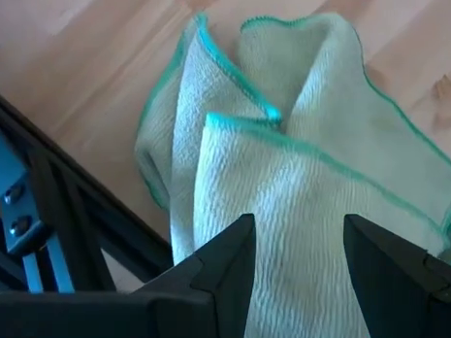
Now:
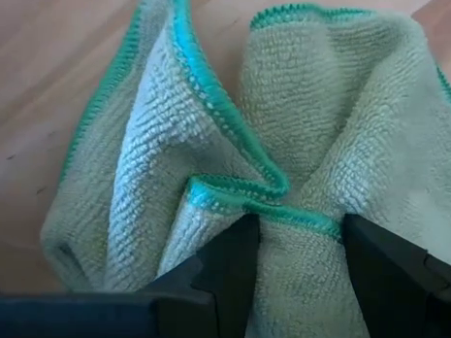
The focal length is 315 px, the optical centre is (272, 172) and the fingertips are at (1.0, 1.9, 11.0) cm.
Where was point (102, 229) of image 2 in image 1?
[167, 144]
